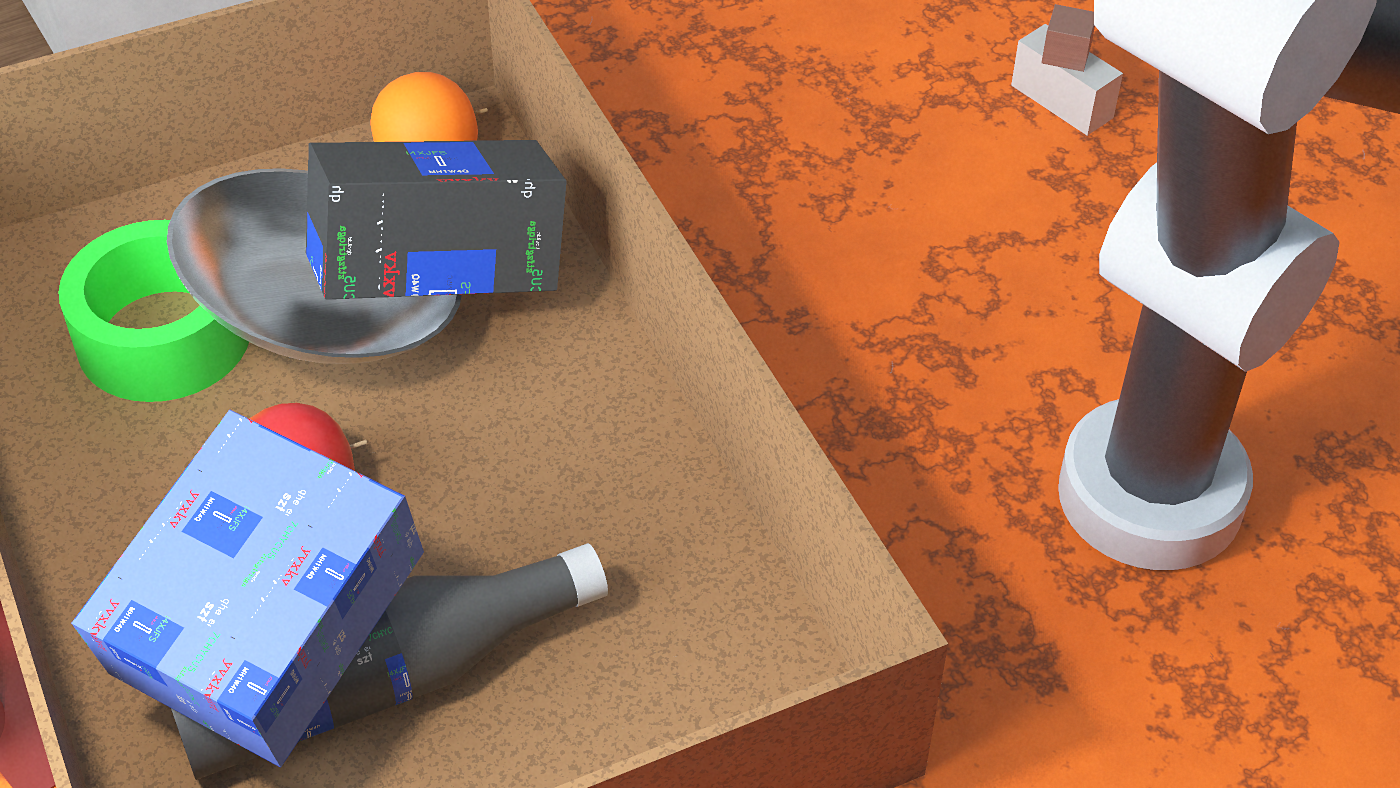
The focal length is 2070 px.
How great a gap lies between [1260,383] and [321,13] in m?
0.63

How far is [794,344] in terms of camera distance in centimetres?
126.4

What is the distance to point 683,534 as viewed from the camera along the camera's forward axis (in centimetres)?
116.4

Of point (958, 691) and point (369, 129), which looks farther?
point (369, 129)

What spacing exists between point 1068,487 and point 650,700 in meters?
0.27

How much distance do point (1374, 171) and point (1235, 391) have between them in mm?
363

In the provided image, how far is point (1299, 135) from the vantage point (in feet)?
4.57

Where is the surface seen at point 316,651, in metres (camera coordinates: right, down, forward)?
(-0.182, 0.122, 0.979)

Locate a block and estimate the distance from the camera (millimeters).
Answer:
(1066, 86), 1381 millimeters

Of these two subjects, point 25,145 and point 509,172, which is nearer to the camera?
point 509,172

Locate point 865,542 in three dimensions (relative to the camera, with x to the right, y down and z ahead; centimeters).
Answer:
(8.2, 7.3, 101.9)

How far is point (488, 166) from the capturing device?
1195 mm

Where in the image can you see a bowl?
[275, 279]

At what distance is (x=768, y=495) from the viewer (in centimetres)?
114.0

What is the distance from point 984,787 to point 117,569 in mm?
447

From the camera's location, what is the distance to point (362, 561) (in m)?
0.98

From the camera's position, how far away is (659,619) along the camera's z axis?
112.6 centimetres

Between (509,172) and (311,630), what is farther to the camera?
(509,172)

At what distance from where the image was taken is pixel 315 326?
3.968ft
